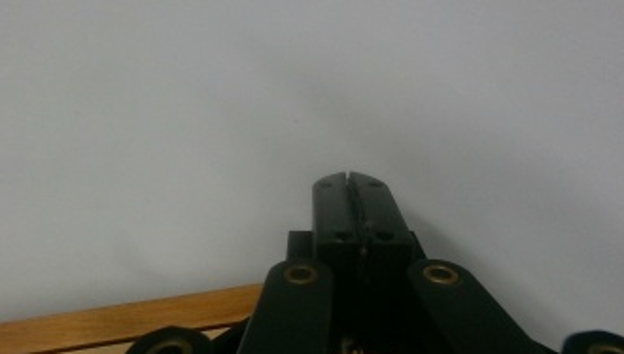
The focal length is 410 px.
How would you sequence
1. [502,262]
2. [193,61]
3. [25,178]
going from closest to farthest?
[502,262] < [25,178] < [193,61]

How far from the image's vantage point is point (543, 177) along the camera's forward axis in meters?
0.14

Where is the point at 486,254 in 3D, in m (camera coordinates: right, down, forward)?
(0.053, 0.024, 0.126)

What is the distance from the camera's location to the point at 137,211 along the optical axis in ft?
0.45

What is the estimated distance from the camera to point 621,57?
15.8 centimetres

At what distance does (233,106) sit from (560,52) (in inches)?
5.02

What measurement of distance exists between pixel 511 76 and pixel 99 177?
15.5 cm

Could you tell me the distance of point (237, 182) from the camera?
0.461ft

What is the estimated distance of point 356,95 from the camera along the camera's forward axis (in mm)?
155

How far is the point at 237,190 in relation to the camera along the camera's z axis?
13.9cm

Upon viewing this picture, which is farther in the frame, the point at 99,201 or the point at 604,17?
the point at 604,17

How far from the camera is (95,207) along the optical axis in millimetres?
138

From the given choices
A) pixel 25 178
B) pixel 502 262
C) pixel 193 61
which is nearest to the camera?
pixel 502 262

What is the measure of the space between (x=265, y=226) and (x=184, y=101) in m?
0.06

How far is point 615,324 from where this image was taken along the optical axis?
115 millimetres

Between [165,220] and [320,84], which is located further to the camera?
[320,84]

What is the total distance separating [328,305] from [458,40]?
0.451ft

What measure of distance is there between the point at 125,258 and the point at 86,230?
0.061 feet

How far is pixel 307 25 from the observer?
172 mm

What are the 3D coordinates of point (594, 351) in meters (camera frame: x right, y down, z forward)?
(0.040, 0.025, 0.058)

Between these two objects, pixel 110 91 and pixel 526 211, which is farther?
pixel 110 91

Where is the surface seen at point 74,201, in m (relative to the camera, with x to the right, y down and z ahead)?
(-0.082, 0.009, 0.140)

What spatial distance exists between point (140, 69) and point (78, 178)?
0.167 ft
